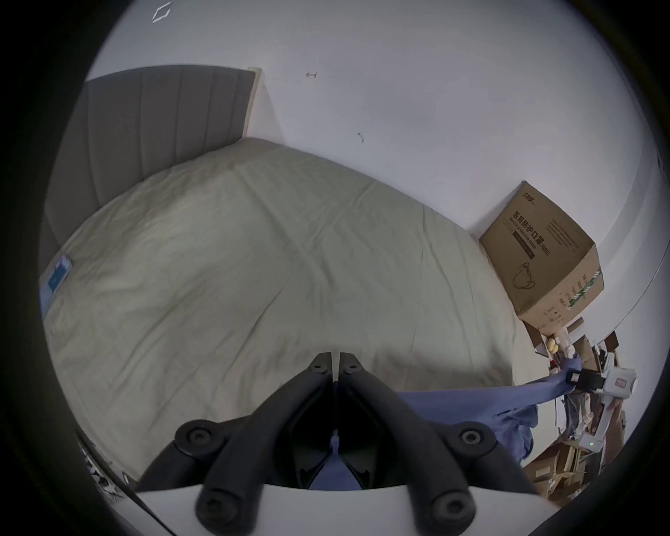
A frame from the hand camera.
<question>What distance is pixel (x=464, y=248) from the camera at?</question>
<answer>78.1 cm</answer>
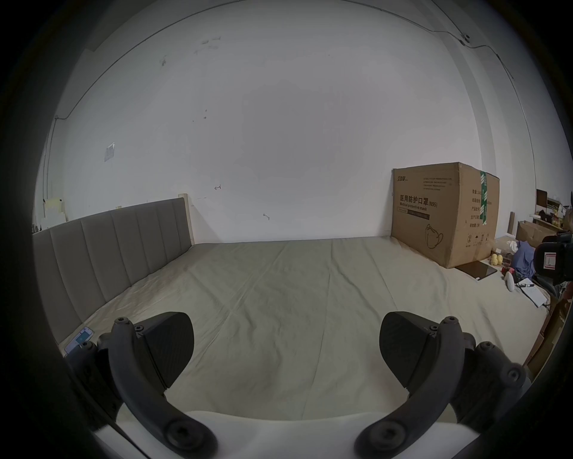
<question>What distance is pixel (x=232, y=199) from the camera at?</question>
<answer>109.7 cm</answer>
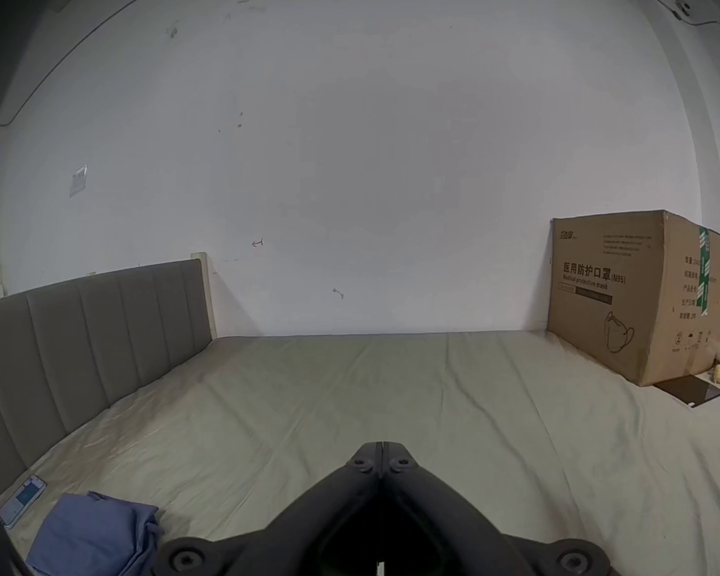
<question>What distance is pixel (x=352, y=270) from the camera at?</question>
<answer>110.7 cm</answer>
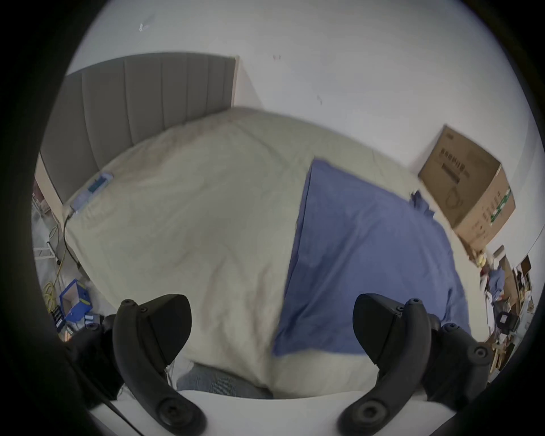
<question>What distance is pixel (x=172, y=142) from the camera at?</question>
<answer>43.1 cm</answer>
